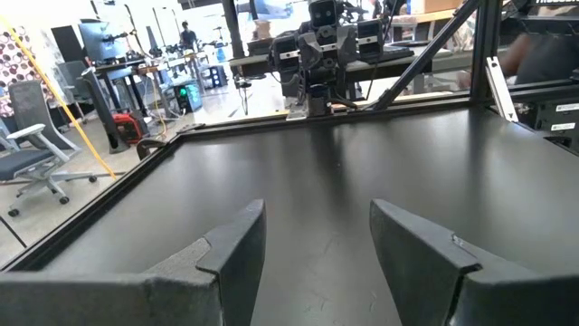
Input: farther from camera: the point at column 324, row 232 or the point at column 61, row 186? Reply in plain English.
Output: Of the point at column 324, row 232 and the point at column 61, row 186, the more remote from the camera is the point at column 61, row 186.
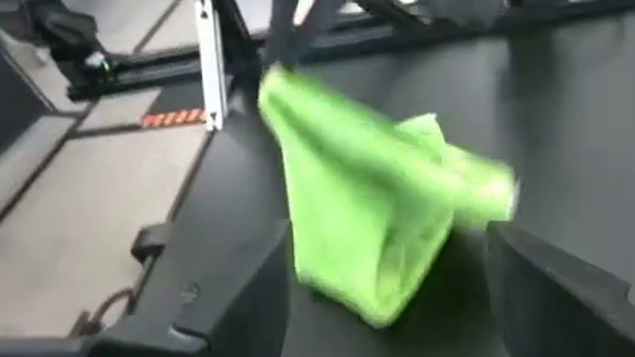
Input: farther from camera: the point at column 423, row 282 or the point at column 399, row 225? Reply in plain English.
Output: Of the point at column 423, row 282 and the point at column 399, row 225, the more remote from the camera is the point at column 423, row 282.
